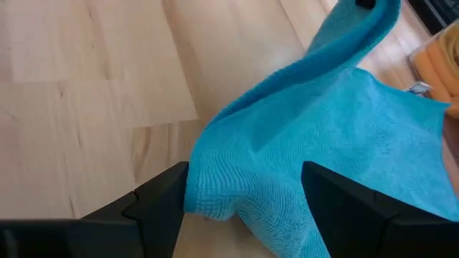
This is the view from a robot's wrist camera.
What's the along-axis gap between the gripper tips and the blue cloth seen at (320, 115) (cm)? That'd be 8.9 cm.
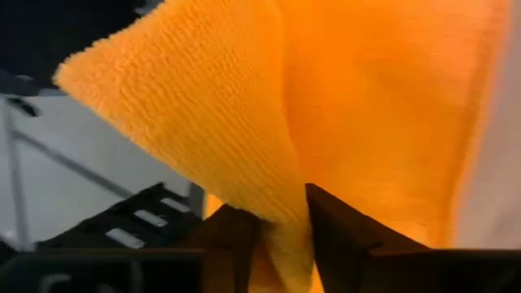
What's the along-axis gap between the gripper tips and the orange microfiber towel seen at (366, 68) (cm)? That'd be 1.6 cm.
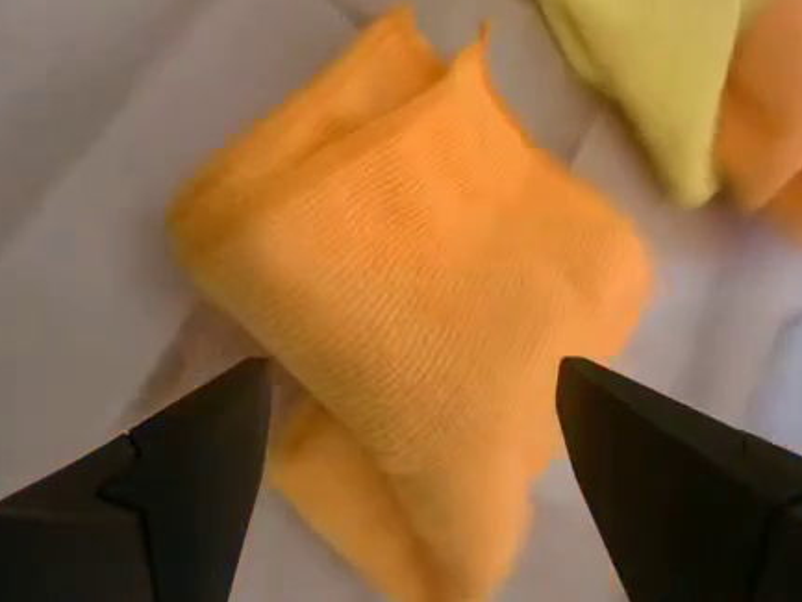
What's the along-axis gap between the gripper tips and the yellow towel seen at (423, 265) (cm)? That'd be 4.3 cm.
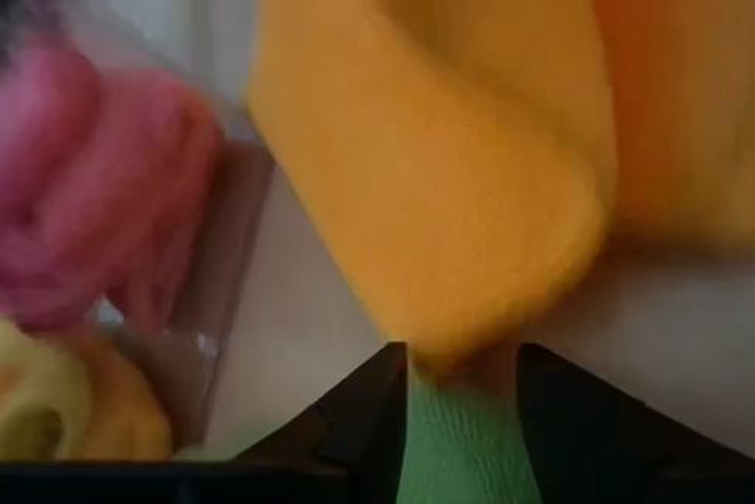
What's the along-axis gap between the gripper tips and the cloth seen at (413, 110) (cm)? That'd be 2.0 cm.
